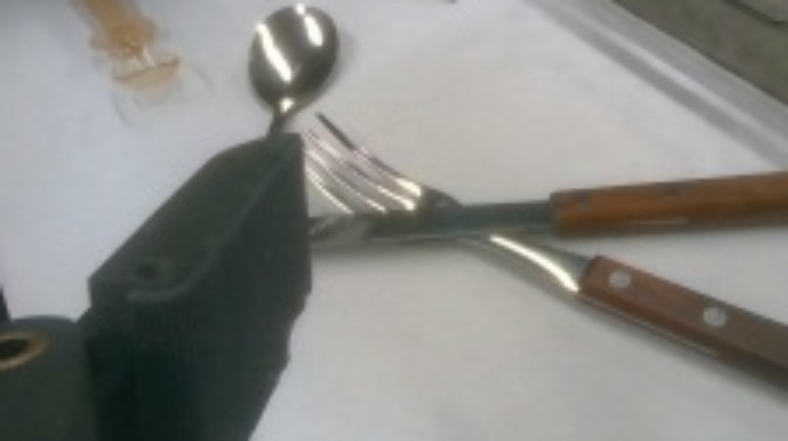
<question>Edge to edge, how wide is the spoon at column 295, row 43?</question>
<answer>4.1 centimeters</answer>
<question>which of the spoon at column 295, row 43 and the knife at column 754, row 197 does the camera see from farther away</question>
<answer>The spoon</answer>
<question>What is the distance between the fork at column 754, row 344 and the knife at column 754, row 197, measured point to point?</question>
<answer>4.9 centimeters</answer>
